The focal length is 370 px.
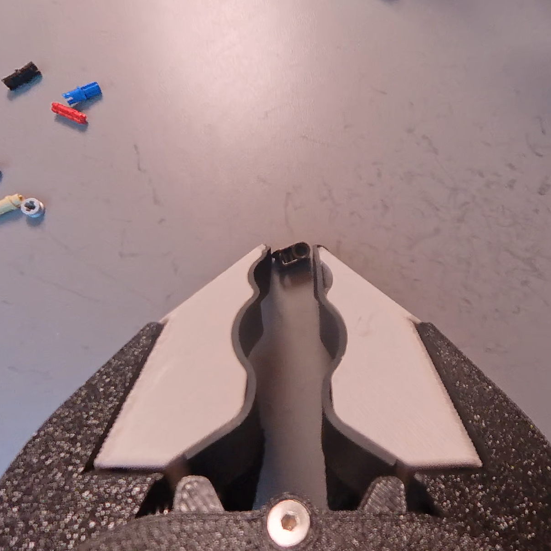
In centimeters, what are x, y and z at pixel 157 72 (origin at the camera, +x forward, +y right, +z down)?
(18.2, -5.4, -9.5)

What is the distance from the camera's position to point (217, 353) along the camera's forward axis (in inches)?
3.43

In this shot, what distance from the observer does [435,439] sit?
6.5 centimetres

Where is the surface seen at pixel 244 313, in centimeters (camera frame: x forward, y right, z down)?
(10.0, -0.8, 1.1)

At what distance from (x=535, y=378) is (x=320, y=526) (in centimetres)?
13.1

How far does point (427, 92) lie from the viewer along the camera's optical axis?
6.83 inches

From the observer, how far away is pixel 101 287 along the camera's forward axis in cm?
15.5

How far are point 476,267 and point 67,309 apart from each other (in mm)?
169

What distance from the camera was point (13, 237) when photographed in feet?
0.532

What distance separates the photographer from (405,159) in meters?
0.165

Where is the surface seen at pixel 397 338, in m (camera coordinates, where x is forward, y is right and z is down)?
(0.089, 0.031, 0.016)

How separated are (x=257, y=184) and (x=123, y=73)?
0.085 metres

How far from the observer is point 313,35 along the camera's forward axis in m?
0.184

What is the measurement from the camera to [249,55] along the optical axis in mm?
182

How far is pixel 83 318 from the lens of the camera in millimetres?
152
